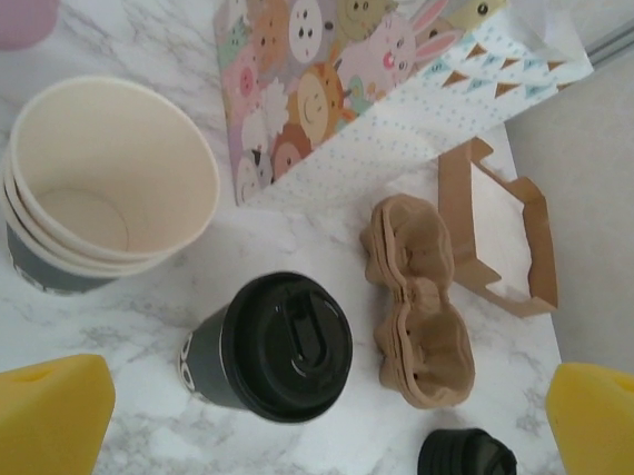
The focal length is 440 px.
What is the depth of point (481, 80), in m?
0.27
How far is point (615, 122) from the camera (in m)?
0.77
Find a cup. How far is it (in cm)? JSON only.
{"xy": [273, 354], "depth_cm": 23.3}
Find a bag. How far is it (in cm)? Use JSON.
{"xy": [352, 89], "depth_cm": 28.2}
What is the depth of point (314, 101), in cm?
31.0
